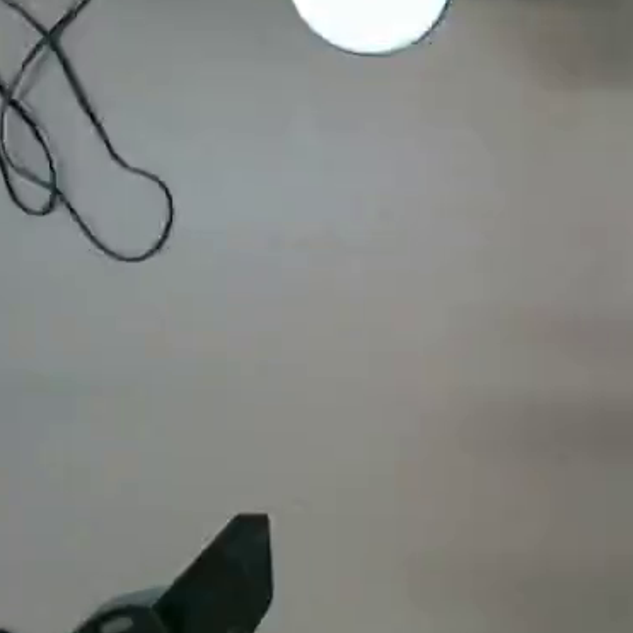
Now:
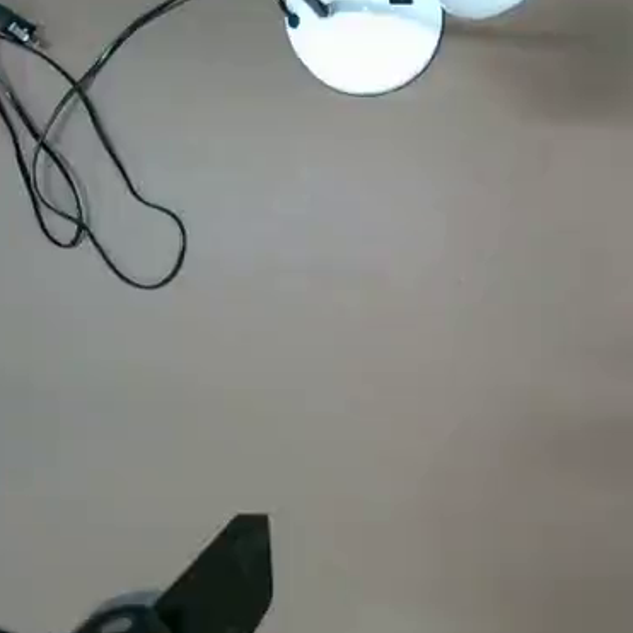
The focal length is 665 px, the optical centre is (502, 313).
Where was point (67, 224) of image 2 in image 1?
[38, 189]
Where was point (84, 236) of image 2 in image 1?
[58, 202]
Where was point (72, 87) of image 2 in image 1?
[43, 38]
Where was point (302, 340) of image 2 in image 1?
[301, 316]
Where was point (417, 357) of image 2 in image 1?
[423, 334]
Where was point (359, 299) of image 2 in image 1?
[361, 273]
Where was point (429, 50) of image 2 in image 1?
[438, 7]
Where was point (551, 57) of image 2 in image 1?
[567, 18]
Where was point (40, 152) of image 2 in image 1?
[7, 110]
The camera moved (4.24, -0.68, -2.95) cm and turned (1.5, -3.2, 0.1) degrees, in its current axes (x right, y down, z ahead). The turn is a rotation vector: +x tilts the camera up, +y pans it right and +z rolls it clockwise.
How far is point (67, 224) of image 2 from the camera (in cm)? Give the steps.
Match in image 1: (38, 189)
Lens distortion: too large to triangulate
Estimated depth ≈ 60.6 cm
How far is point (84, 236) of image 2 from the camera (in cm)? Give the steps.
Match in image 1: (58, 202)
Lens distortion: too large to triangulate
Estimated depth ≈ 60.7 cm
